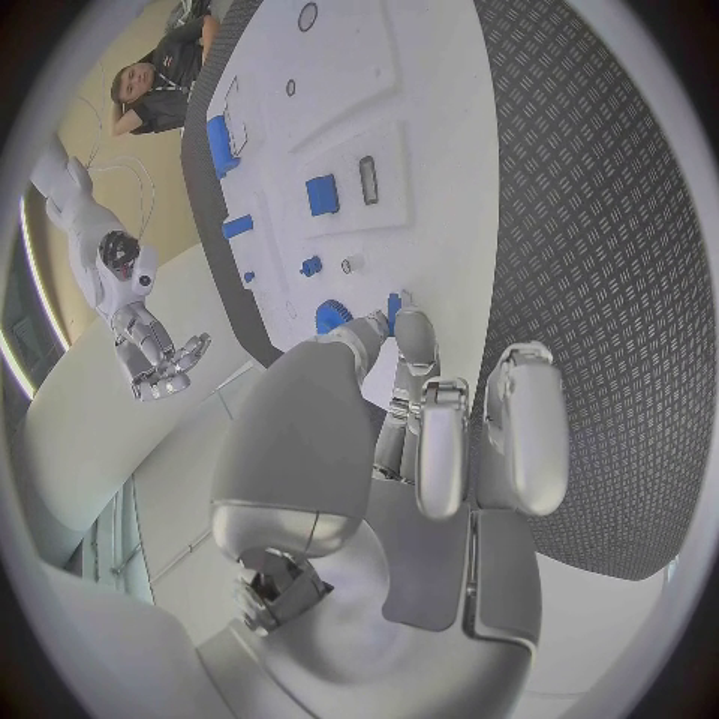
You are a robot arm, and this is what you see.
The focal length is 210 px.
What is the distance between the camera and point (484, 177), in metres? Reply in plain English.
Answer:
From where the picture was taken, point (484, 177) is about 0.074 metres away.
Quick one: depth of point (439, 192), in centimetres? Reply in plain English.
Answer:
The range from the camera to point (439, 192) is 9.2 centimetres.
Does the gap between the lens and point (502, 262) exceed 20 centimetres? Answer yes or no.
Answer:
No.
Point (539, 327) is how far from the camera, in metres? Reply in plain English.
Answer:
The distance between the lens and point (539, 327) is 0.094 metres.
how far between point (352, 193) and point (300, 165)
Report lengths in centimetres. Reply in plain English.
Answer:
In the real scene, point (352, 193) and point (300, 165) are separated by 6.4 centimetres, point to point.
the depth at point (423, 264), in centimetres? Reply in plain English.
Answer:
The camera is separated from point (423, 264) by 12.2 centimetres.
